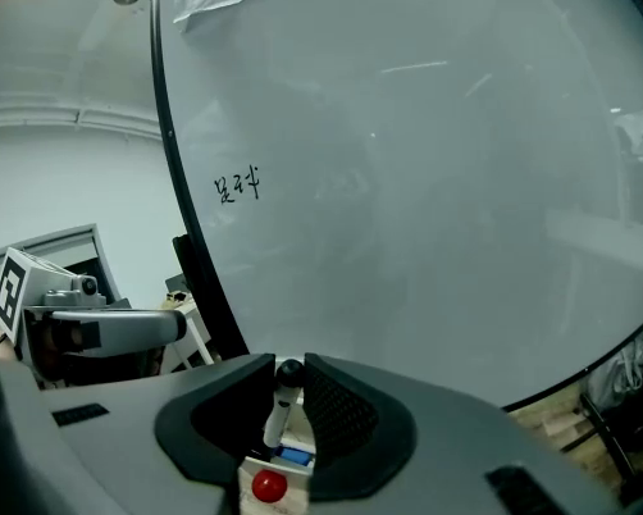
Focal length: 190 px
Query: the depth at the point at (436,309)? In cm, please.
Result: It's about 15.7 centimetres away.
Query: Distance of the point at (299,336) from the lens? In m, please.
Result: About 0.190 metres.
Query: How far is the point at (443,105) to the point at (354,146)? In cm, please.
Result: Around 7.8 centimetres, point to point.
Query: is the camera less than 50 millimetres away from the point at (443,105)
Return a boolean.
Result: False
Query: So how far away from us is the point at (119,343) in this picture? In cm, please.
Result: Somewhere near 8.2 centimetres.
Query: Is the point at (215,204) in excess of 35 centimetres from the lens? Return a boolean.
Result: False
